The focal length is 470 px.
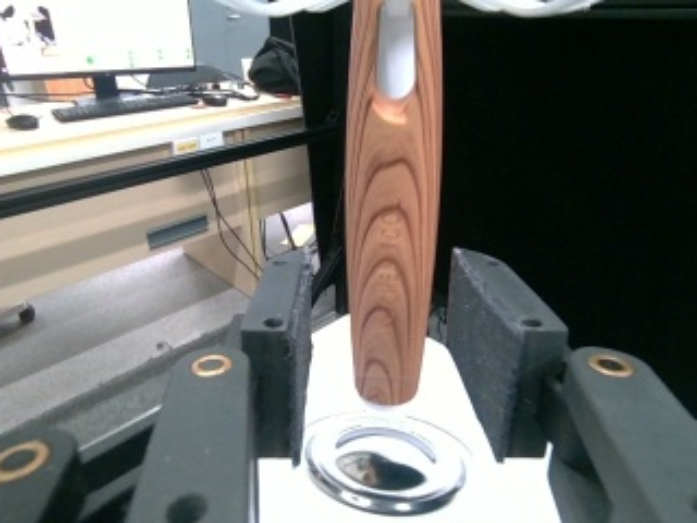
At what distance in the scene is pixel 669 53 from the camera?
0.91 meters

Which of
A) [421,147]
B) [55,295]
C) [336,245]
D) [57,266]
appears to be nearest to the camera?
[421,147]

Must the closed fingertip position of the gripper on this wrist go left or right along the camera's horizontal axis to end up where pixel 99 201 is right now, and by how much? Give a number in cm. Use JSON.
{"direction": "left", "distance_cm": 73.0}

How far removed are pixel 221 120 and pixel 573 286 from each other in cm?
112.9

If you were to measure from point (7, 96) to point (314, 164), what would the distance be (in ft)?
3.75

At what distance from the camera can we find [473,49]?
3.816ft

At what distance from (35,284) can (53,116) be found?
53.2cm

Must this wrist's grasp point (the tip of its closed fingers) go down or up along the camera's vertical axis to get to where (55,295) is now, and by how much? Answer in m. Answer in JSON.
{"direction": "down", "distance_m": 0.131}

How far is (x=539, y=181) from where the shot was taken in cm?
116.8

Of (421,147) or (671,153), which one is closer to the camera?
(421,147)

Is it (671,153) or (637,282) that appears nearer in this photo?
(671,153)

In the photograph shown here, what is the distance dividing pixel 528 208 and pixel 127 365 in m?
1.33

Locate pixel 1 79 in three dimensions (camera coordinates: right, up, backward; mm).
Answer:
(-1025, 537, -1347)

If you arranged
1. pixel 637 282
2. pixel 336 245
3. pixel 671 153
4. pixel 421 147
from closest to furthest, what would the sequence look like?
1. pixel 421 147
2. pixel 671 153
3. pixel 637 282
4. pixel 336 245

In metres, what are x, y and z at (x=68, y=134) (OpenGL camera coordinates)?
(-0.770, 0.351, -1.266)

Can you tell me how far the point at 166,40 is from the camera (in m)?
1.62

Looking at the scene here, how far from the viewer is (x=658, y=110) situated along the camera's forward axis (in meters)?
0.95

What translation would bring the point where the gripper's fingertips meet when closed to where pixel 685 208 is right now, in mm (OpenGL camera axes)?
(675, 116, -862)

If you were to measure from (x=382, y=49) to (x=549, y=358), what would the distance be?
2.69 inches

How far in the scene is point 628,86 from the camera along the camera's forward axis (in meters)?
0.97

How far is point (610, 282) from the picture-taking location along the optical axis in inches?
44.40

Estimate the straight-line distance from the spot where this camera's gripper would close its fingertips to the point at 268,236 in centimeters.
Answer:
186.1

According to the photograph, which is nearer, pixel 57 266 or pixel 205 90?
pixel 57 266

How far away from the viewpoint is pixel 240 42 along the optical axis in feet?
14.67

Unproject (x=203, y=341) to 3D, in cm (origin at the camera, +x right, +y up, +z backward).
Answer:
(-51.6, -28.3, -166.5)

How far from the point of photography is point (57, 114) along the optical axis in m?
1.39

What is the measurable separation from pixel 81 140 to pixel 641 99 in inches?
52.76
